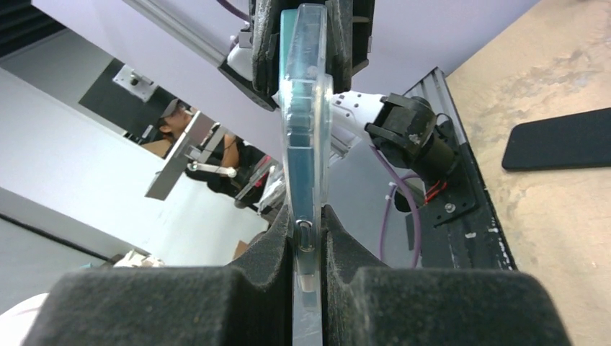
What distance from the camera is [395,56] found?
67.6cm

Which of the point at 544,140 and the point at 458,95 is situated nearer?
the point at 544,140

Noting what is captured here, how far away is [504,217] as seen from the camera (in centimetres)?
37.7

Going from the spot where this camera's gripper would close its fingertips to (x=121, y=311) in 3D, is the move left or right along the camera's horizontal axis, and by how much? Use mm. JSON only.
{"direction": "left", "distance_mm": 18}

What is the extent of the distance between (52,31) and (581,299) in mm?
4400

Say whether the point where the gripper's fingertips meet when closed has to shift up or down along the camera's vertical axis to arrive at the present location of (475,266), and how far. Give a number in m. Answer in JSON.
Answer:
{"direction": "down", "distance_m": 0.090}

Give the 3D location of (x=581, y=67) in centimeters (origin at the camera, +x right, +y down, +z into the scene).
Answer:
(34.5, -14.2, 39.6)

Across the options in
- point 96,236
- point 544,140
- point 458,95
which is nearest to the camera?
point 544,140

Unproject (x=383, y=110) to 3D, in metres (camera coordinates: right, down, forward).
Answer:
(0.100, -0.094, 0.433)

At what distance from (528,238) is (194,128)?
1144mm

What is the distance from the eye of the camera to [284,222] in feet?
0.38

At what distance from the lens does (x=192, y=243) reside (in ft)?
9.70

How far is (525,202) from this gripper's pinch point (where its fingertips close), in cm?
33.2

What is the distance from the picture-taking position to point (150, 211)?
2.88 metres

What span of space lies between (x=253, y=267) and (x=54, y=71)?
3981 millimetres

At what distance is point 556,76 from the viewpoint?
419 millimetres

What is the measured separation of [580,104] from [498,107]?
11.5 centimetres

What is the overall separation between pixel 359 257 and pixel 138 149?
3.47 metres

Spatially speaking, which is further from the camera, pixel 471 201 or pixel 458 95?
pixel 458 95

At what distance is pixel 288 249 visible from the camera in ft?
0.31

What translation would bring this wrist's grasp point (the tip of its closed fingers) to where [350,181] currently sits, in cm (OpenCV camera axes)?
(9.4, -0.8, 59.1)

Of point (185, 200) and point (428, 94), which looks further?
point (185, 200)

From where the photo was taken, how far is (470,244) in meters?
0.39

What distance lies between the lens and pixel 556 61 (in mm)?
432

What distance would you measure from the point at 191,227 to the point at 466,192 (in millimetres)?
2955

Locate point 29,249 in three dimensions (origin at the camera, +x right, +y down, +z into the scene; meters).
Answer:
(-2.137, 0.535, 2.339)

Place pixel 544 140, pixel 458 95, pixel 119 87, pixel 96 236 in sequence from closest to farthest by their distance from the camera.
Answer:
pixel 544 140, pixel 458 95, pixel 119 87, pixel 96 236
